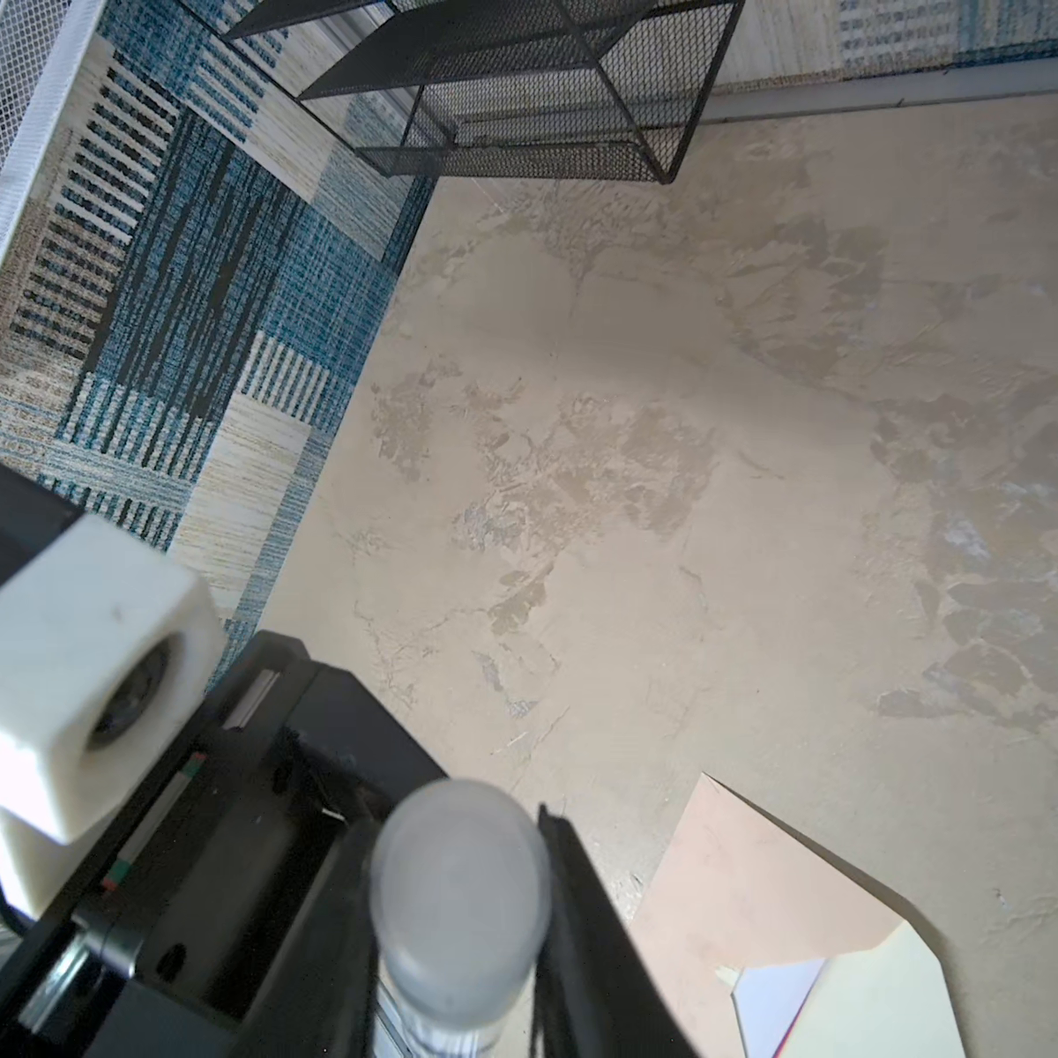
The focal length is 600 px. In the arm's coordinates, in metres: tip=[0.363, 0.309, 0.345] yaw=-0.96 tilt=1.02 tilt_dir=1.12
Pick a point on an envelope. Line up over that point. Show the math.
Envelope: at (748, 901)
Where the gripper would land: (813, 790)
Offset right in the picture ≈ -0.045 m
Offset up in the picture ≈ -0.055 m
Picture right, in the arm's axes = (cos(yaw), sin(yaw)) = (cos(-0.96), sin(-0.96)) = (0.574, -0.819)
Picture up, in the arm's axes = (-sin(yaw), cos(yaw)) = (0.819, 0.574)
Move = offset right × picture right + offset up × picture up = -0.045 × (0.574, -0.819) + (-0.055) × (0.819, 0.574) = (-0.071, 0.005) m
Target = tip + move = (0.363, 0.309) + (-0.071, 0.005) = (0.292, 0.314) m
Distance to move = √((-0.071)² + 0.005²) = 0.071 m
Lined up before moving (within 0.02 m)? 0.071 ≥ 0.02, so no
